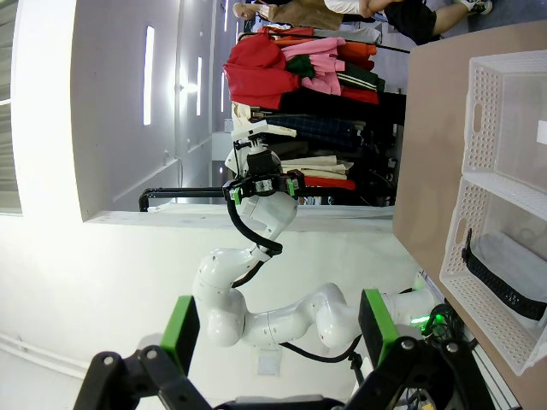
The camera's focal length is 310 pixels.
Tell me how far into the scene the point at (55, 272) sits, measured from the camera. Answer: Depth: 2.06 metres.
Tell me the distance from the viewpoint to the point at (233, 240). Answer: 1.93 metres or so.
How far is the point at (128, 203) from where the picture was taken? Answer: Close to 2.65 metres.
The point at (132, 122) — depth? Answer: Approximately 2.61 metres.
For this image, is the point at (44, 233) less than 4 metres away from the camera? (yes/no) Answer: yes
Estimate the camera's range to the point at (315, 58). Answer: Close to 1.57 metres.
